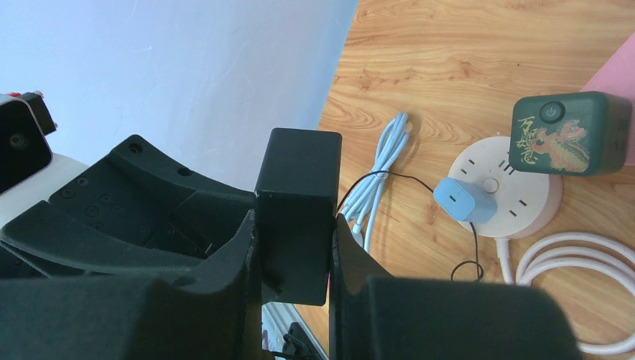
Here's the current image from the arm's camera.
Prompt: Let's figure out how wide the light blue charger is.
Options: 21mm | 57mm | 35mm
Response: 57mm

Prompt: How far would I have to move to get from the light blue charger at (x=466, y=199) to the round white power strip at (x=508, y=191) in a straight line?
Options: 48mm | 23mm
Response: 48mm

